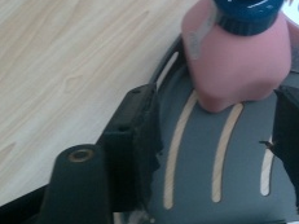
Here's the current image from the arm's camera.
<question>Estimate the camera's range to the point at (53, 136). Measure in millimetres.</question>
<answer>268 millimeters from the camera.</answer>
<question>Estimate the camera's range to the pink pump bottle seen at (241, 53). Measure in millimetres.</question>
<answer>150 millimeters from the camera.</answer>
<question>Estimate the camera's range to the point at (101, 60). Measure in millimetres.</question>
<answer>276 millimeters from the camera.</answer>
